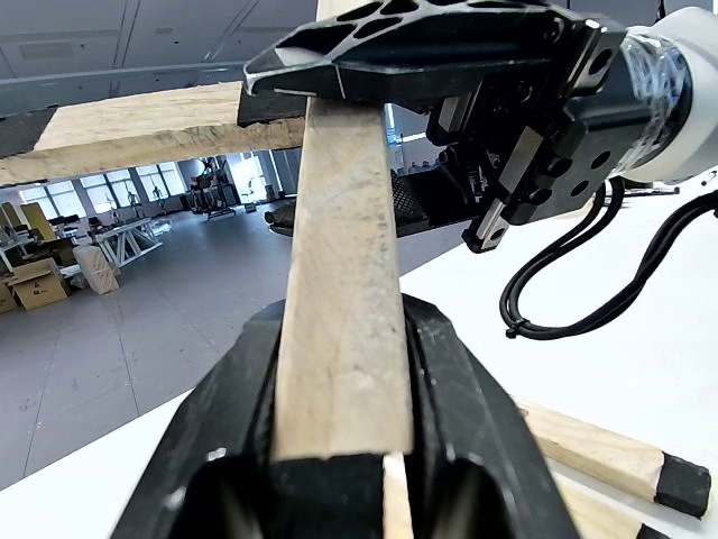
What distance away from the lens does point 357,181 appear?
8.1 centimetres

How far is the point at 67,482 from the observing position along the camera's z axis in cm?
38.1

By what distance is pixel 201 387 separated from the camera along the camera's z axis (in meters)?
0.061

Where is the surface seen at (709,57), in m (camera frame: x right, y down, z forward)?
(0.135, -0.089, 0.126)

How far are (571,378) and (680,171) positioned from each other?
274 mm

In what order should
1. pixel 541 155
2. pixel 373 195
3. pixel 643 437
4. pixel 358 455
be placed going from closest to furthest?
pixel 358 455
pixel 373 195
pixel 541 155
pixel 643 437

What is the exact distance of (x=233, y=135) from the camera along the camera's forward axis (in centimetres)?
11.7

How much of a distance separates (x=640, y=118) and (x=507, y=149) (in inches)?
1.69

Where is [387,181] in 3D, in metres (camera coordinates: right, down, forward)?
(0.007, -0.025, 0.081)

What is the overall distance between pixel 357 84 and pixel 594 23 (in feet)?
0.223

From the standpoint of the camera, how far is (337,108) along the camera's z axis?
0.290 ft

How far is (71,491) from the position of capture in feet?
1.204

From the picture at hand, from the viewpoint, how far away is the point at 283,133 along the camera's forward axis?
0.116 metres

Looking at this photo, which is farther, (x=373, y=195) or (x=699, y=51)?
(x=699, y=51)

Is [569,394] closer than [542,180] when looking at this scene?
No

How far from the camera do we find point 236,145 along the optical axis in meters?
0.119

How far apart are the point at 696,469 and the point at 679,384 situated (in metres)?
0.120

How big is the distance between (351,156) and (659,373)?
41.6 cm

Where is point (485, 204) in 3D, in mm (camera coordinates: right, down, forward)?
(53, -35, 143)

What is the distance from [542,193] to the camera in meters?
0.128

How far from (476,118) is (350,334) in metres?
0.114

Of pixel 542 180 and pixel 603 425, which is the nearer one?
pixel 542 180

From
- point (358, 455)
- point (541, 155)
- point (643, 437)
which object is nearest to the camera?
point (358, 455)
